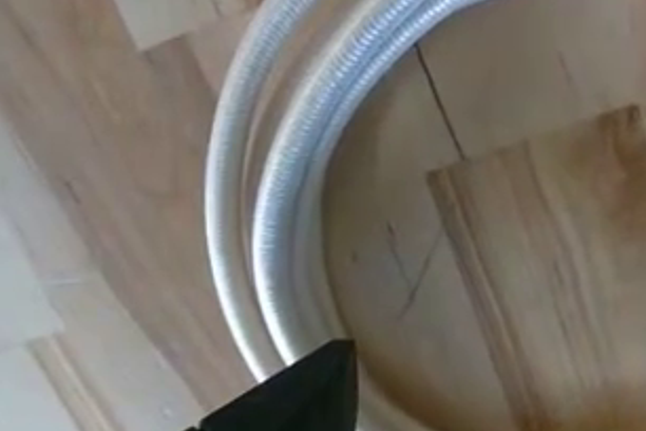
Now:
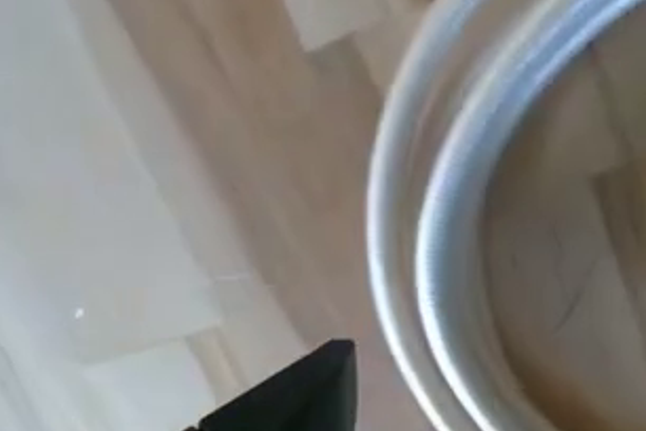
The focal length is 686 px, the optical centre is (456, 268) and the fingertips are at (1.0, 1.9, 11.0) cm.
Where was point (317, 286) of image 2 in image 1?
[162, 285]
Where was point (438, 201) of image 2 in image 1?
[272, 200]
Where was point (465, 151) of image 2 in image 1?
[299, 149]
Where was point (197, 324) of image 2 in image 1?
[38, 329]
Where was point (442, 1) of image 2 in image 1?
[269, 3]
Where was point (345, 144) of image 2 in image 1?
[183, 142]
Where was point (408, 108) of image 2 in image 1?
[240, 108]
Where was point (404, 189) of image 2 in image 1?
[241, 186]
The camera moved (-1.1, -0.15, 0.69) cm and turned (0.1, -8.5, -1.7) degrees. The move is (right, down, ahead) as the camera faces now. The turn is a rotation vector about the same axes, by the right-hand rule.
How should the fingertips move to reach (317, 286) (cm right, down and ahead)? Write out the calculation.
In image 1: (162, 285)
Lens distortion: small
With the camera's turn undone = (162, 285) rotated by (-0.1, 8.5, 1.7) degrees = (276, 278)
Shift in x = 276 - 317 = -41 px
Pixels from centre = 276 - 456 = -180 px
Depth = (focal length · move right - pixels from centre · move ahead) / shift = (686 · (-1.1) - (-180) · 0.69) / (-41) = (-754.6 - (-124.2)) / (-41) = -630.4 / (-41) = 15.4 cm
Right of the camera = (x - centre x) · depth / focal length = (317 - 456) · 15.4 / 686 = -3.1 cm
Down from the camera = (y - centre y) · depth / focal length = (286 - 268) · 15.4 / 686 = 0.4 cm
From the fingertips = (right, down, depth) - fingertips = (-3.1, 0.4, 15.4) - (1.0, 1.9, 11.0) = (-4.1, -1.5, 4.4) cm
Between the fingers? no
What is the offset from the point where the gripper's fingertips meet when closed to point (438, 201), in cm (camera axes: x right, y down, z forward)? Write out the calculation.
In image 1: (272, 200)
Lens distortion: small
With the camera's turn undone = (272, 200) rotated by (-0.1, 8.5, 1.7) degrees = (380, 199)
Shift in x = 380 - 438 = -58 px
Pixels from centre = 380 - 456 = -76 px
Depth = (focal length · move right - pixels from centre · move ahead) / shift = (686 · (-1.1) - (-76) · 0.69) / (-58) = (-754.6 - (-52.44)) / (-58) = -702.16 / (-58) = 12.1 cm
Right of the camera = (x - centre x) · depth / focal length = (438 - 456) · 12.1 / 686 = -0.3 cm
Down from the camera = (y - centre y) · depth / focal length = (201 - 268) · 12.1 / 686 = -1.2 cm
From the fingertips = (right, down, depth) - fingertips = (-0.3, -1.2, 12.1) - (1.0, 1.9, 11.0) = (-1.3, -3.1, 1.1) cm
Between the fingers? no
